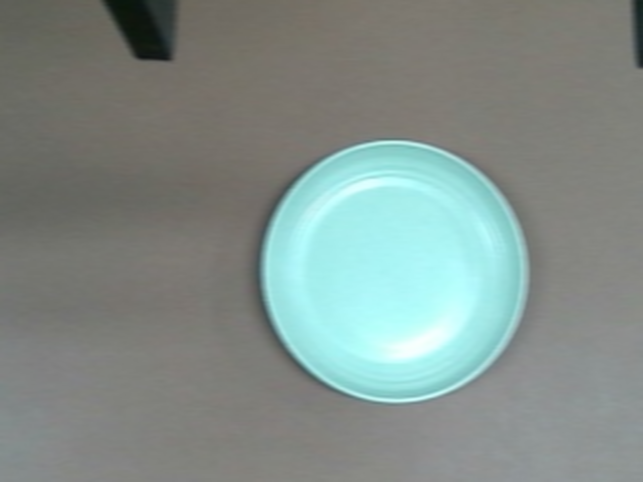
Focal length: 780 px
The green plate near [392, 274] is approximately 20.1 centimetres in width.
